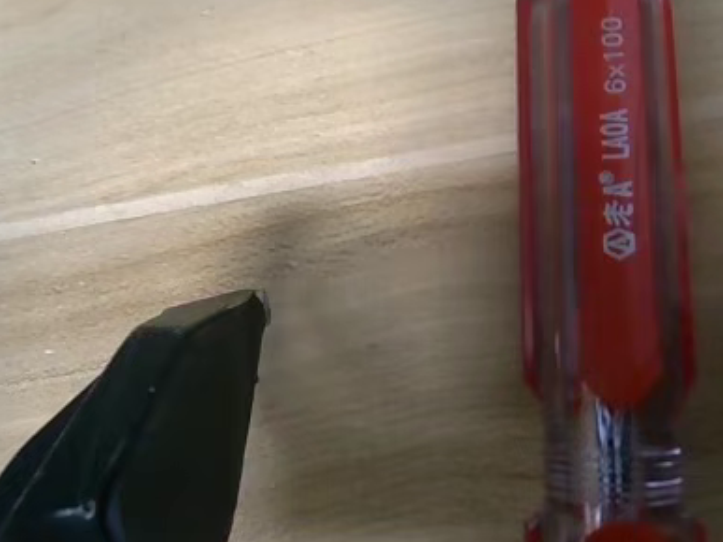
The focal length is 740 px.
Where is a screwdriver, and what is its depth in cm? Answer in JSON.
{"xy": [613, 537], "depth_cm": 8.4}
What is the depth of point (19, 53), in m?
0.13
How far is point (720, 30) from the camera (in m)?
0.12
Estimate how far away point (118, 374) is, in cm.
7.1
